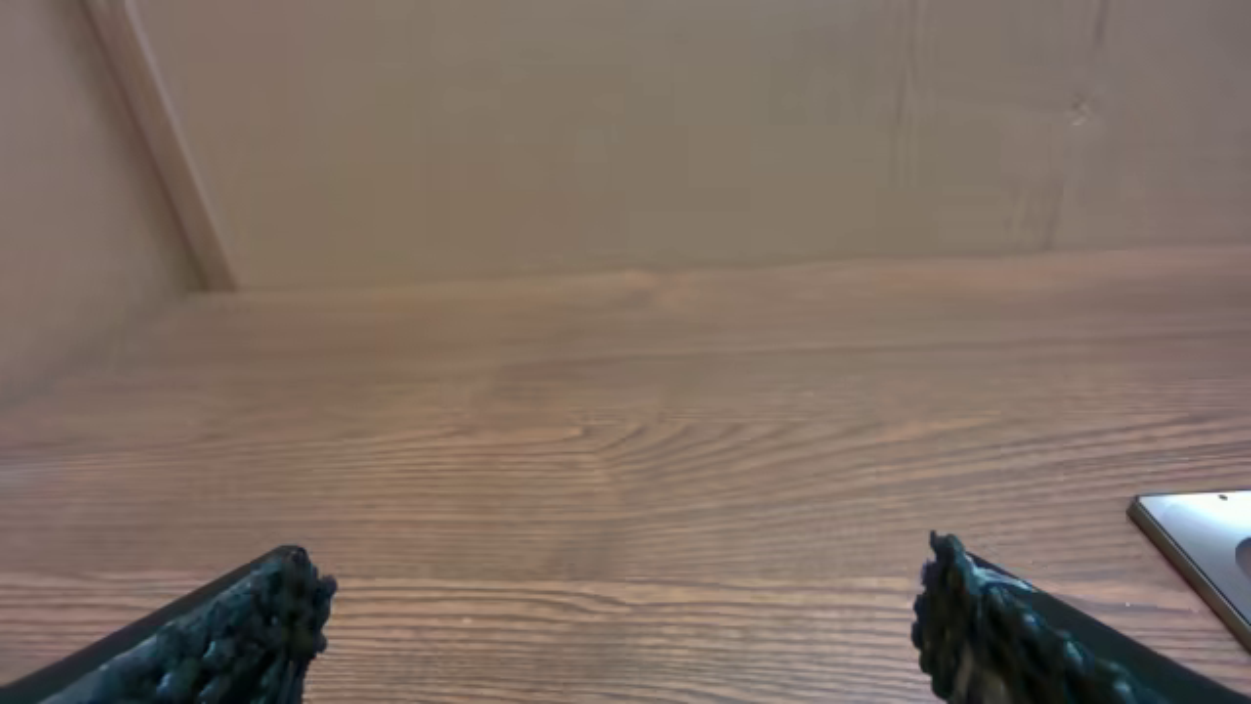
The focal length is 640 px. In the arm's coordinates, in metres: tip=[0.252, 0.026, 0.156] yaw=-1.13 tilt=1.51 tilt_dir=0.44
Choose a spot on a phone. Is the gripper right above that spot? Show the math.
Phone: pixel (1203, 548)
Where the gripper would land: below the image
Error right in the image ≈ 0.247 m
Error up in the image ≈ 0.134 m
Image right, in the arm's axes = (cos(yaw), sin(yaw)) = (cos(-1.13), sin(-1.13)) = (0.427, -0.904)
Image up, in the arm's axes = (-sin(yaw), cos(yaw)) = (0.904, 0.427)
Move = error right · image right + error up · image up = 0.247 · (0.427, -0.904) + 0.134 · (0.904, 0.427) = (0.227, -0.166) m
Target = tip + move = (0.252, 0.026) + (0.227, -0.166) = (0.479, -0.140) m
Distance to move = √(0.227² + (-0.166)²) = 0.281 m
Lined up (within 0.02 m)? 0.281 ≥ 0.02, so no
